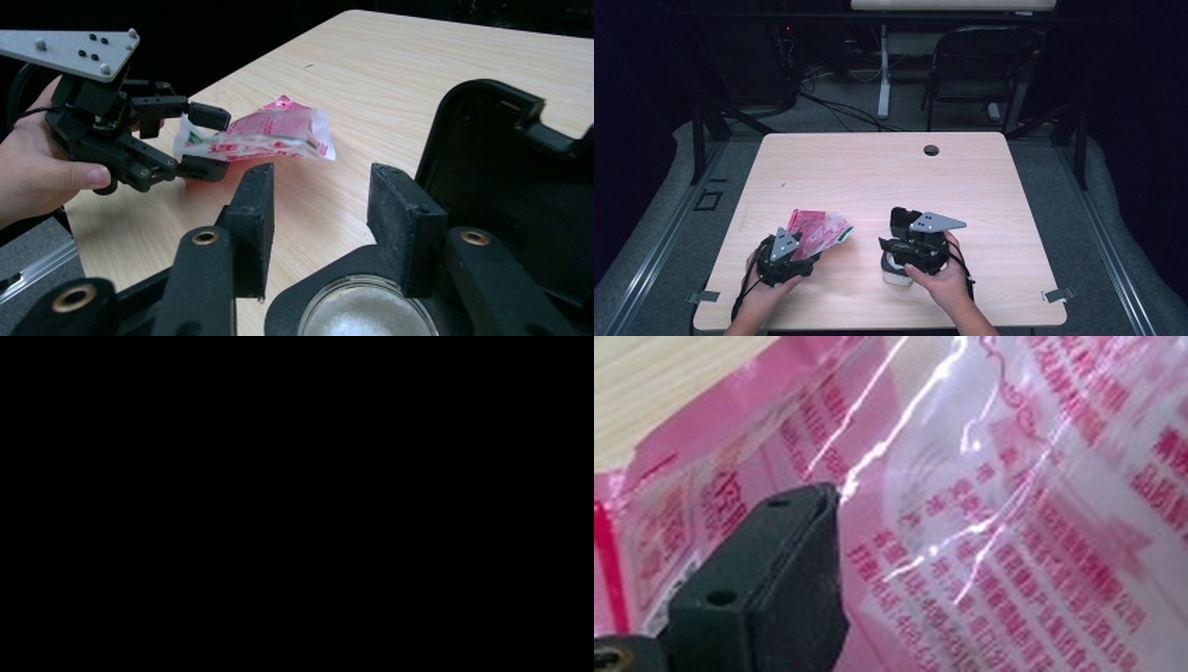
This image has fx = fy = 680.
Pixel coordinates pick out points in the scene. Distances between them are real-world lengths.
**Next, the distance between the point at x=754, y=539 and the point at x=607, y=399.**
about 172 mm

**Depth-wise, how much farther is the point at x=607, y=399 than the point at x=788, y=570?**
about 156 mm

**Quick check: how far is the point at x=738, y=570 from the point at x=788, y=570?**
about 5 mm

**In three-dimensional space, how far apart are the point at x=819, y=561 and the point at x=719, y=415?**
about 135 mm

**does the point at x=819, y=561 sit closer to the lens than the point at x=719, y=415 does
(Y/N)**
Y

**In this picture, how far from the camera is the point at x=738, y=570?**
about 80 mm

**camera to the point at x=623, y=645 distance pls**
about 76 mm

